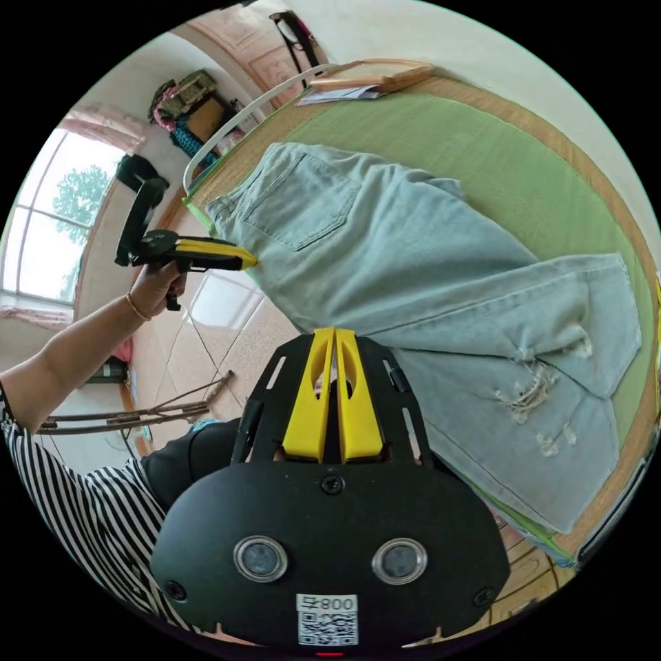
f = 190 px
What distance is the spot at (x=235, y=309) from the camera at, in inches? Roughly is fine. 48 inches
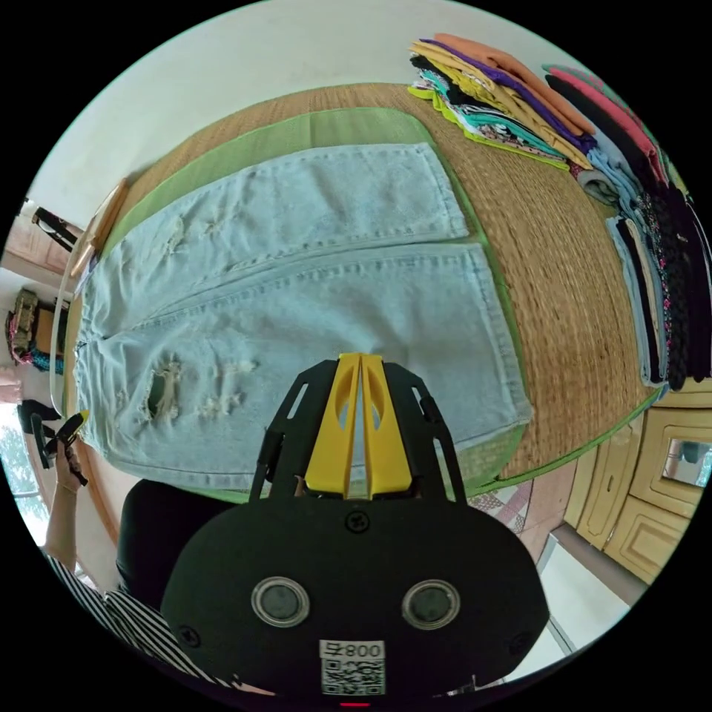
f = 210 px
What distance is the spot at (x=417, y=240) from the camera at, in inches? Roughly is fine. 10 inches
